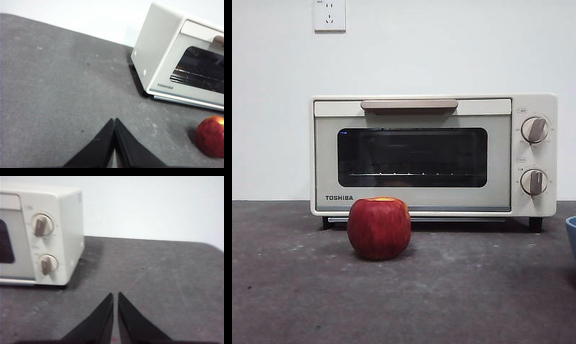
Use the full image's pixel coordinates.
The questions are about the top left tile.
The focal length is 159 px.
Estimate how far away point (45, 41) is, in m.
0.510
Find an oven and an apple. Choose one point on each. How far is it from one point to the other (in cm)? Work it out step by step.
Oven: pixel (181, 55), depth ≈ 33.2 cm
Apple: pixel (212, 135), depth ≈ 28.5 cm
Gap in the image plane ≈ 15.6 cm
Depth gap = 33.2 - 28.5 = 4.7 cm
Straight-line distance = √(gap in the image plane² + depth gap²) = √(15.6² + 4.7²) = 16.3 cm
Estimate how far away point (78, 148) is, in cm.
23.5
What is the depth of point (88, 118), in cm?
29.2
